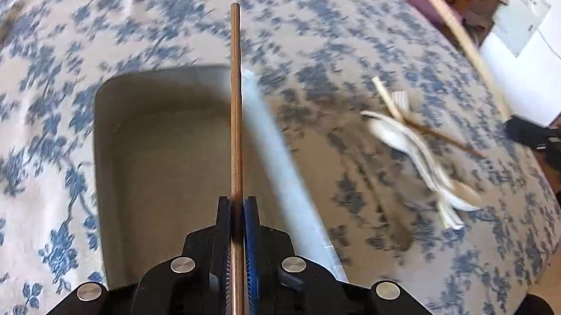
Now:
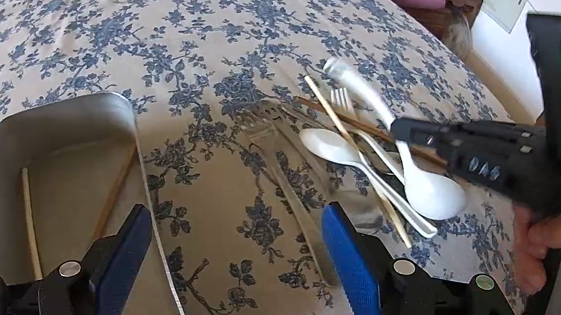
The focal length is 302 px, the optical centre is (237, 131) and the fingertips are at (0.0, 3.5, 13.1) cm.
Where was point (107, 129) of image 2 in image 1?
[209, 99]
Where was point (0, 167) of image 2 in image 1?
[101, 130]
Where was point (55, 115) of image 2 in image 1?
[160, 81]
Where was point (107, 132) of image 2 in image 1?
[208, 102]
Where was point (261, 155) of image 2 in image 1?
[343, 139]
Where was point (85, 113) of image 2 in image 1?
[193, 82]
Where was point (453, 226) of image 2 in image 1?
[479, 213]
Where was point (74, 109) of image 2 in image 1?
[182, 77]
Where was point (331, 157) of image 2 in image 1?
[395, 145]
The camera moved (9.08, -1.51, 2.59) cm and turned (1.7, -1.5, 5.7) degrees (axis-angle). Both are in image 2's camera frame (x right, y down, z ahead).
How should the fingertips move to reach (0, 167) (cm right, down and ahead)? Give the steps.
Same point in image 1: (101, 130)
Lens distortion: too large to triangulate
Depth by eye ≈ 17.7 cm
Right of the camera ≈ -18.1 cm
Down from the camera ≈ 2.8 cm
From the fingertips = (right, down, depth) − fingertips = (-18.1, 2.8, 17.7) − (0.0, 3.5, 13.1) = (-18.1, -0.7, 4.6) cm
Would the fingertips close on that exact spot? no
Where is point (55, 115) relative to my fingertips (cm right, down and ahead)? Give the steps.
Same point in image 1: (160, 81)
Lens distortion: too large to triangulate
Depth by eye ≈ 20.7 cm
Right of the camera ≈ -14.4 cm
Down from the camera ≈ -1.2 cm
From the fingertips = (right, down, depth) − fingertips = (-14.4, -1.2, 20.7) − (0.0, 3.5, 13.1) = (-14.4, -4.7, 7.6) cm
Would the fingertips close on that exact spot? no
